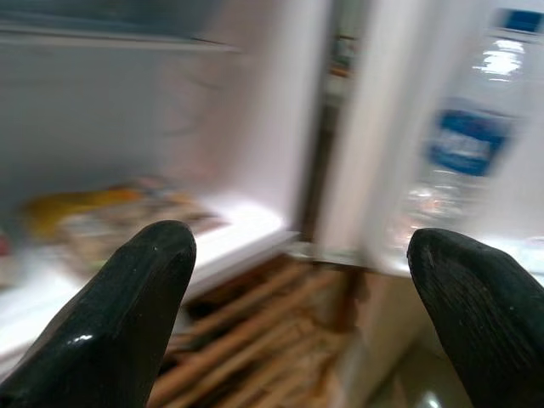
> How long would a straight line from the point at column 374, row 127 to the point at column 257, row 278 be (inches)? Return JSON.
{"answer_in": 8.5}
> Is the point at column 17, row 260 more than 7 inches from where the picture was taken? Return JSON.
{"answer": true}
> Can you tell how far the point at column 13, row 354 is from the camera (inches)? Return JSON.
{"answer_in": 9.1}
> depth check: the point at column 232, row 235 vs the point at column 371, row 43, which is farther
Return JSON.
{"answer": "point at column 232, row 235"}
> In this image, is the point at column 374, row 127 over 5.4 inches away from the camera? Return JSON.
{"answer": true}
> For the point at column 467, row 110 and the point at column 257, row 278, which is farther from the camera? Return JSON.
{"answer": "point at column 257, row 278"}
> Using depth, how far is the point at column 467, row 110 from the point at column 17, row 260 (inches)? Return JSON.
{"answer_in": 15.9}
